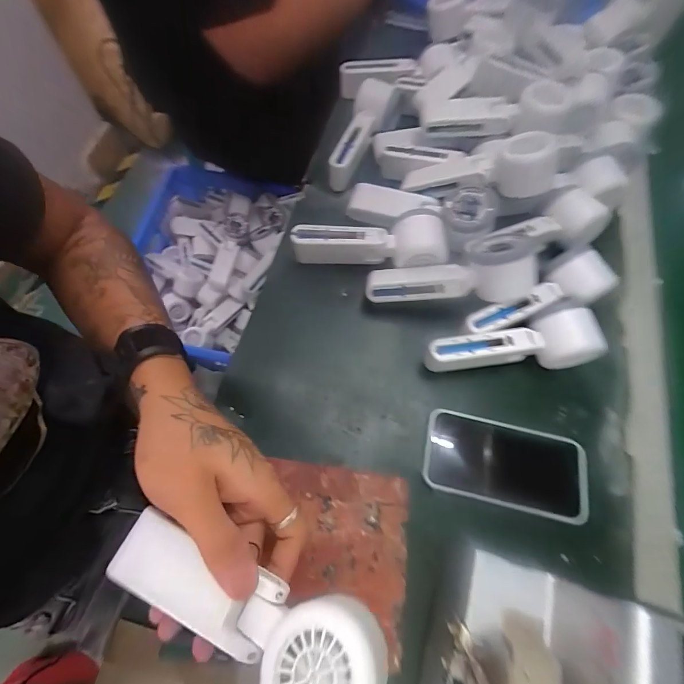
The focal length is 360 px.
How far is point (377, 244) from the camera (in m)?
0.387
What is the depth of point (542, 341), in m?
0.336
